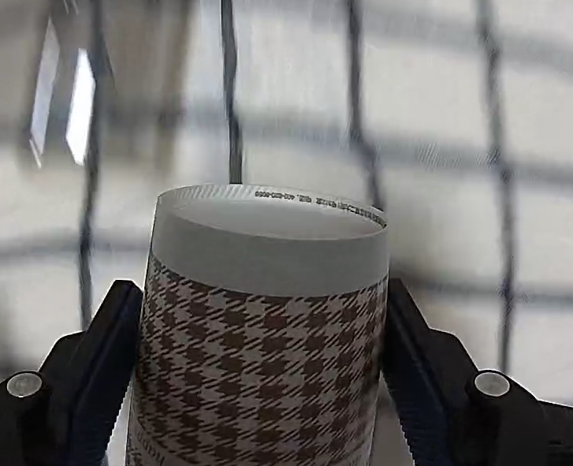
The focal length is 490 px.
Depth check: which is nearer the camera, the spot at pixel 368,86 or the houndstooth cup located at 258,382? -> the houndstooth cup located at 258,382
Depth check: which is nearer the camera, the spot at pixel 145,65 or the spot at pixel 194,264? -> the spot at pixel 194,264
Depth check: which is nearer the camera, the spot at pixel 25,48 or the spot at pixel 360,310? -> the spot at pixel 360,310
Calculate the distance from the houndstooth cup located at 258,382 to the spot at pixel 25,48. -> 17.8 cm
the depth at the spot at pixel 366,397? -> 10.1 cm
